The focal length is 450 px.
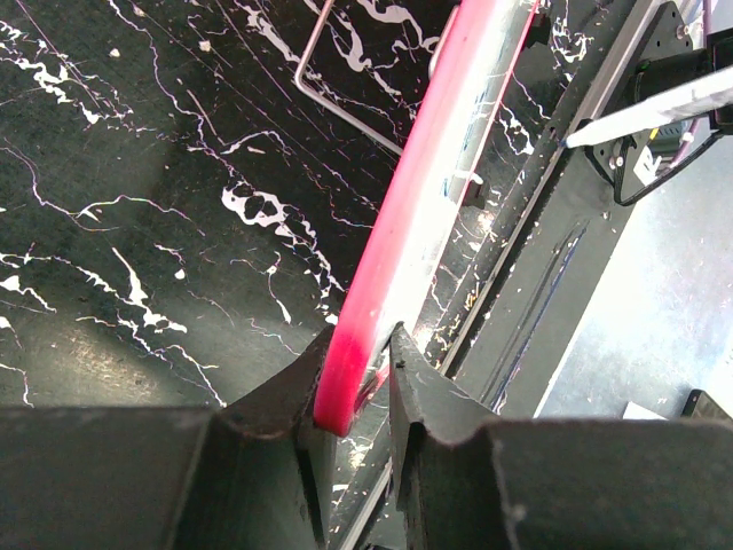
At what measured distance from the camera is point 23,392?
0.240 m

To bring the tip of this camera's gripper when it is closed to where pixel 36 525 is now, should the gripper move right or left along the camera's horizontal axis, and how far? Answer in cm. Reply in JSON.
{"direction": "left", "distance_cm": 2.0}

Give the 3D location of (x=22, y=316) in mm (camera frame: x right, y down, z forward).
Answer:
(-184, 20, 235)

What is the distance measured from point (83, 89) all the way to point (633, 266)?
1.748 ft

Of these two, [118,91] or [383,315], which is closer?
[383,315]

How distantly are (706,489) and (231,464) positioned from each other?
1.53 inches

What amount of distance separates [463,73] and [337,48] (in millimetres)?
237

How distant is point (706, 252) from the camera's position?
581 mm

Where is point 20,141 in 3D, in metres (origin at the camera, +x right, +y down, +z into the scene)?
(-0.178, -0.070, 0.225)

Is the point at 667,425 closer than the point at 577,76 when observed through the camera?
Yes

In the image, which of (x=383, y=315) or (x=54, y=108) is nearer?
(x=383, y=315)

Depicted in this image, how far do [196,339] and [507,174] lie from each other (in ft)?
0.951

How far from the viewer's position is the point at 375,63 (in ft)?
1.036

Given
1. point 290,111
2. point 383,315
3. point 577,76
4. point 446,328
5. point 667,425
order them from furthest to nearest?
point 577,76 > point 446,328 > point 290,111 > point 383,315 > point 667,425

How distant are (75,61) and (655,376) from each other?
65.6 centimetres

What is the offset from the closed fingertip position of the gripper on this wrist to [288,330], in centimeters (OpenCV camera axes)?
(-5.4, 1.6, 16.1)

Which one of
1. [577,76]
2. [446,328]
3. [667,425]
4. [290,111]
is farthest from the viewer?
[577,76]

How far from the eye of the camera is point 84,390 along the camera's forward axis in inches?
10.00

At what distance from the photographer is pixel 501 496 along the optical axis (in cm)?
3.5

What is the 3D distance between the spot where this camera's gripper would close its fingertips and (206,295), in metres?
0.165

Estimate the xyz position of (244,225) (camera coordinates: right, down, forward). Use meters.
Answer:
(-0.079, -0.035, 0.286)

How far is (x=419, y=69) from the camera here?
1.099 ft

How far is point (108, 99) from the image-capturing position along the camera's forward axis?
0.241m

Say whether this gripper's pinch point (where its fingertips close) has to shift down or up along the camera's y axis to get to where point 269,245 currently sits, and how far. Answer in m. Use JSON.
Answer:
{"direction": "up", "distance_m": 0.041}

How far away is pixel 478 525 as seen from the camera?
4.4cm

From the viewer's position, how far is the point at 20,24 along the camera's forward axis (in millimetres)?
219

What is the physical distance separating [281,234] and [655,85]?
39.5 centimetres
